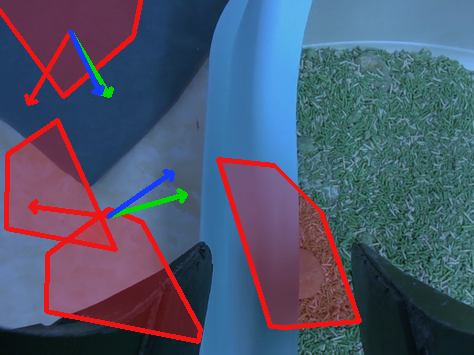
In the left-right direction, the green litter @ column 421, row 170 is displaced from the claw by 118 mm to the right.
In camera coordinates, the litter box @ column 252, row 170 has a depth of 142 mm.
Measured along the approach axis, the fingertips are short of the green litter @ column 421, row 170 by 139 mm.
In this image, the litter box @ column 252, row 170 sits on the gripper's left.
